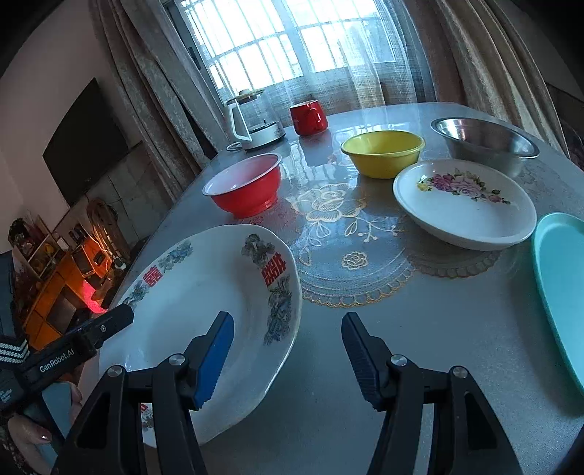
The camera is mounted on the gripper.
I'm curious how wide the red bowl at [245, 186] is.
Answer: 9.0 cm
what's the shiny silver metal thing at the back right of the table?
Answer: a metal bowl
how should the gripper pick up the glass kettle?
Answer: Grip it by the handle and keep it level in case there's liquid inside.
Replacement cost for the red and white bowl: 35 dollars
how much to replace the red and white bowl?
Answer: 35 dollars
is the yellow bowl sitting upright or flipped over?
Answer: upright
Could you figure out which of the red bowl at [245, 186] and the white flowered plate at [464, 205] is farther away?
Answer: The red bowl
